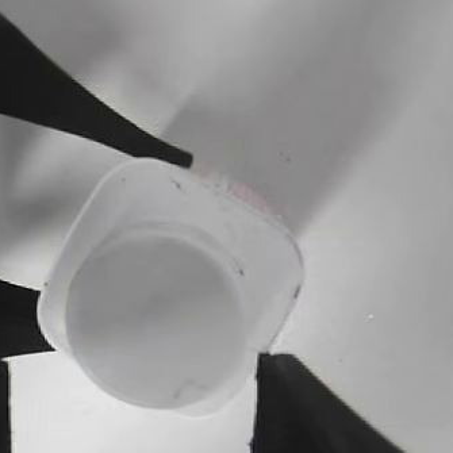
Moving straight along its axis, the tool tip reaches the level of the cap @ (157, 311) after 0.021 m.
